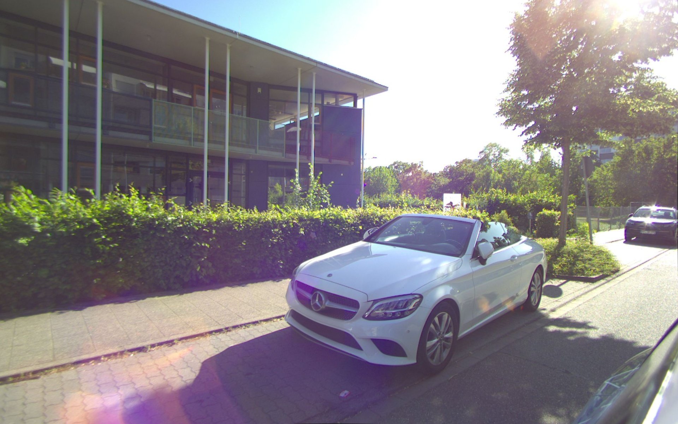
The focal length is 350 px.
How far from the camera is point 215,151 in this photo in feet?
45.9

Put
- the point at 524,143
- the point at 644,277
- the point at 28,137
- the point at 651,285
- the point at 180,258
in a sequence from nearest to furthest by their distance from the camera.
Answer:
1. the point at 180,258
2. the point at 651,285
3. the point at 644,277
4. the point at 524,143
5. the point at 28,137

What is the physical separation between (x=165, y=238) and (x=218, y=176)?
10346 millimetres

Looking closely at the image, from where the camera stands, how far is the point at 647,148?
3669 centimetres

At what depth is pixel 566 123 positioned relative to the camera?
828cm

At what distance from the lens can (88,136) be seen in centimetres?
1120

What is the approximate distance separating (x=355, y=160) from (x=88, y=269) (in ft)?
45.2

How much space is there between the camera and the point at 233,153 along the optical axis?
14573 millimetres

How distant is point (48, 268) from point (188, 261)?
5.68ft

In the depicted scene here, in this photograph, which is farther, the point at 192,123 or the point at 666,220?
the point at 666,220

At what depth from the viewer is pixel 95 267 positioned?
15.9 ft

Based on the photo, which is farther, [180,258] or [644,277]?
[644,277]

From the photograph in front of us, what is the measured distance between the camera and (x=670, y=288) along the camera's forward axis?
6731 mm

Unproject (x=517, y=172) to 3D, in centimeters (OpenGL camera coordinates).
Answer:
(3575, 659, -6835)

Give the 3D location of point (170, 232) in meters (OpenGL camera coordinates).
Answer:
(-2.57, -0.37, -5.50)

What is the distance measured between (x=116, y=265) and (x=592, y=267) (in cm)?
930

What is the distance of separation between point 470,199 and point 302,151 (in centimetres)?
1301

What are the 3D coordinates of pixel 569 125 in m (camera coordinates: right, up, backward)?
(5.45, 1.85, -8.13)

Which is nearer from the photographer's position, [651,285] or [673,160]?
[651,285]

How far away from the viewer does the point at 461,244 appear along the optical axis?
4.01 metres

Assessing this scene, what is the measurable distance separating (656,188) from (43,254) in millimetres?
47839

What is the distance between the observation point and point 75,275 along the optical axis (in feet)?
15.5

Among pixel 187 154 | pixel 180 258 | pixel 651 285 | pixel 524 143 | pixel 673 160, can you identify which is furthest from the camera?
pixel 673 160
